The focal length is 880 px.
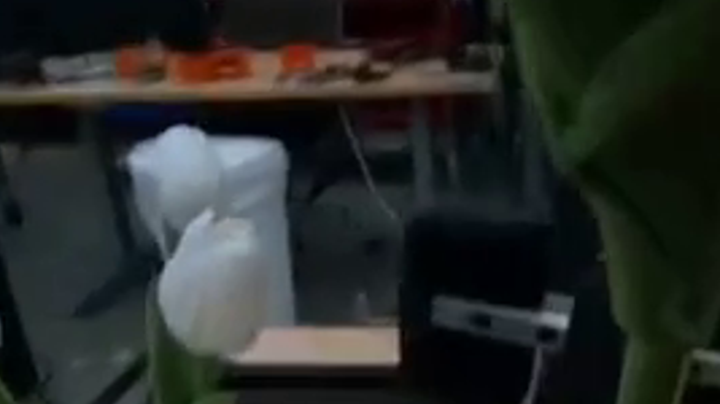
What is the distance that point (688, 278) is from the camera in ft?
0.237

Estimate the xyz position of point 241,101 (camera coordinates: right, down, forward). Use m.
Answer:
(-0.370, -0.322, 3.089)

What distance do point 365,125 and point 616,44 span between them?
11.476 feet

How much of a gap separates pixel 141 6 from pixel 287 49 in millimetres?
1075

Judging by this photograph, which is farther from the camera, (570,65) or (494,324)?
(494,324)

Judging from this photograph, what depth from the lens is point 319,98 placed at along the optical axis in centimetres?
276.9

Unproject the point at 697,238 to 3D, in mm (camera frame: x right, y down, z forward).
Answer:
(29, 3, 71)

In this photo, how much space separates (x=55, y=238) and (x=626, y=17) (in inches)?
161.29

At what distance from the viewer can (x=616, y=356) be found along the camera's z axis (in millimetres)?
218

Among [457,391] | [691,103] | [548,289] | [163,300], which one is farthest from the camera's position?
[163,300]

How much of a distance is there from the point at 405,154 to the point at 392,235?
1.161 feet

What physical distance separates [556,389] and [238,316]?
4.18 inches

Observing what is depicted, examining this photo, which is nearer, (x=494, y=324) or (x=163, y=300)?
(x=494, y=324)

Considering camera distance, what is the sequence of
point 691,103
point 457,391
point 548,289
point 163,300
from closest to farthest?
point 691,103 → point 548,289 → point 457,391 → point 163,300

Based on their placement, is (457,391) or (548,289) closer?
(548,289)

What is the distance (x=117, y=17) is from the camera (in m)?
4.027

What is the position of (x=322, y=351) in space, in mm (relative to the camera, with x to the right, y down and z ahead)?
(-34, 146, 863)

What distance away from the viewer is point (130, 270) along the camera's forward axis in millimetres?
3528

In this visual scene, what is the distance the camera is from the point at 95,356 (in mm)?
2872

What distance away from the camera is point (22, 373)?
2669mm

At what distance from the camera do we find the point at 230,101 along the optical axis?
3072mm

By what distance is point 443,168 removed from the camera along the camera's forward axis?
3.474 m
